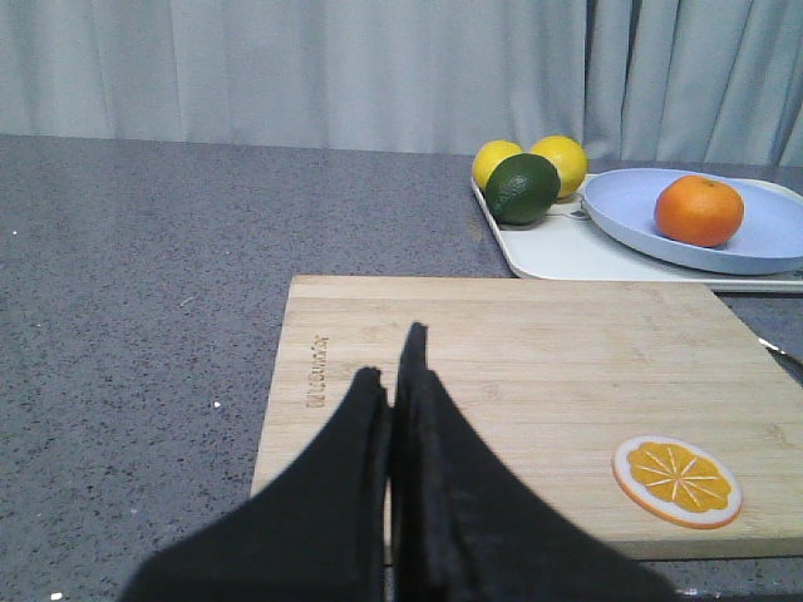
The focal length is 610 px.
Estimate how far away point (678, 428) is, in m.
0.34
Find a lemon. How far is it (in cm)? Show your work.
Location: (494, 151)
Opposite edges: (473, 177), (509, 142)
Size in pixels = √((509 - 473)² + (177 - 142)²) = 50 px
True size ≈ 5.5 cm
Depth = focal length · true size / size in pixels = 610 · 5.5 / 50 = 67.1 cm
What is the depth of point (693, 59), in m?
0.79
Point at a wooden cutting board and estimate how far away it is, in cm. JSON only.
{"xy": [561, 370], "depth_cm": 38.5}
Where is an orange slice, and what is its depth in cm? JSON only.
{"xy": [668, 475], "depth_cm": 30.8}
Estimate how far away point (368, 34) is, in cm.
75.9
